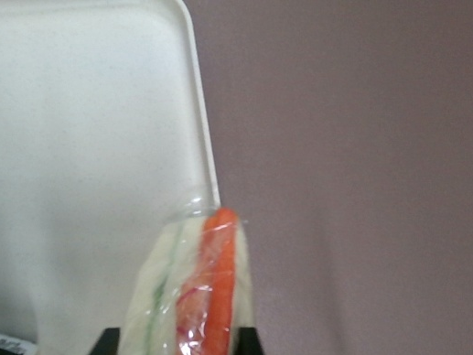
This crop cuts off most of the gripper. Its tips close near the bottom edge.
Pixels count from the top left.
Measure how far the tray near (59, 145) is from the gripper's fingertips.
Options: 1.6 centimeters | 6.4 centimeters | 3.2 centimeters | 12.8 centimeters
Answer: 12.8 centimeters
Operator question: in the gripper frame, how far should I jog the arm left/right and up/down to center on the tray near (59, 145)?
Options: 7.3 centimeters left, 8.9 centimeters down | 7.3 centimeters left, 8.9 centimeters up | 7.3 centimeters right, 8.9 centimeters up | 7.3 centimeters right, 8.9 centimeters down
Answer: 7.3 centimeters left, 8.9 centimeters up
